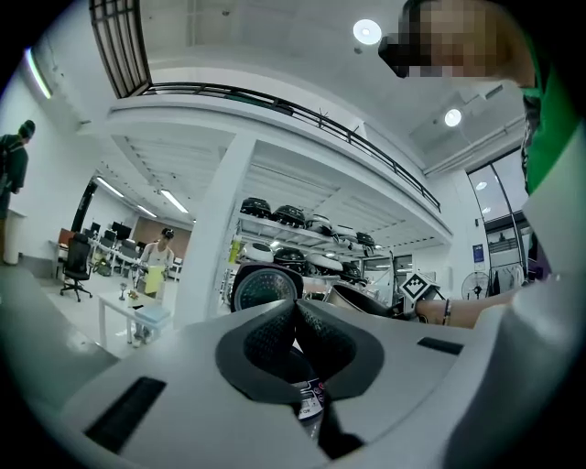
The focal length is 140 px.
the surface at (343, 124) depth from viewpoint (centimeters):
322.7
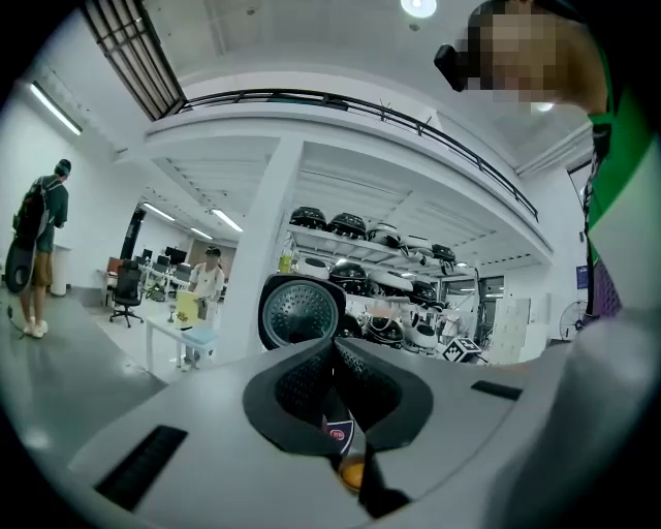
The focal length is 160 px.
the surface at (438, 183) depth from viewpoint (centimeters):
131.1
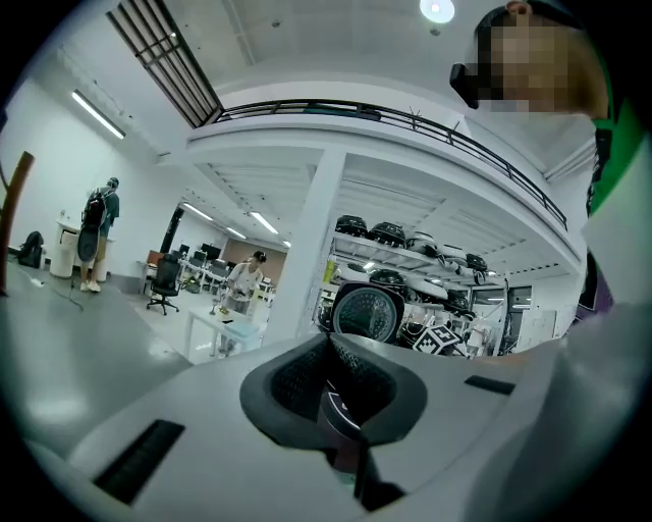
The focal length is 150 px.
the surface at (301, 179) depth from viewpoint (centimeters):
232.1
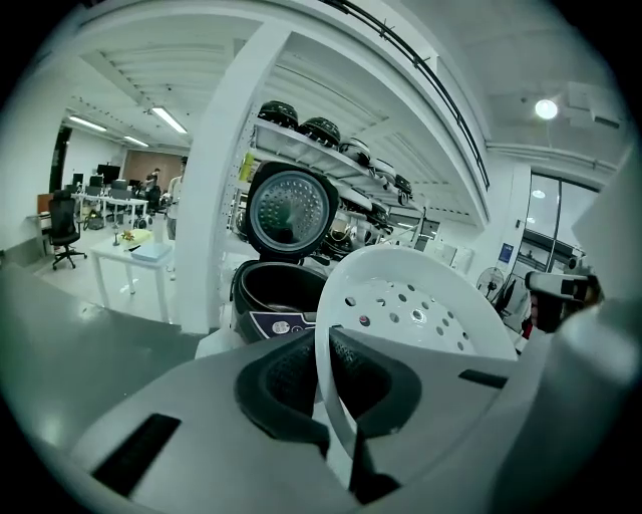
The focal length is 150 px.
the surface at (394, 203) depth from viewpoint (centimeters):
190.5
